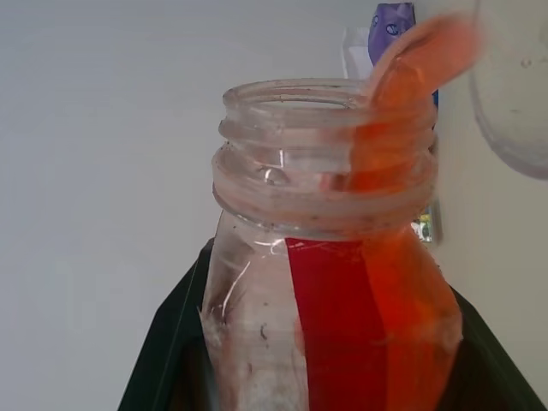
**Question:** Depth check: which is nearer the camera, the point at (491, 345) or the point at (444, 234)?
**Answer:** the point at (491, 345)

**Question:** Which of the two, the point at (207, 365) or the point at (377, 52), is further from the camera?
**Answer:** the point at (377, 52)

**Question:** Estimate depth: the point at (163, 317). (in cm)
**Answer:** 6.8 cm

**Question:** What's the depth of the point at (195, 341) in this frame (cm)?
**Answer:** 6.2 cm

**Question:** At what distance from the camera does the point at (181, 348) appear (cm)?
**Answer:** 6.1 cm

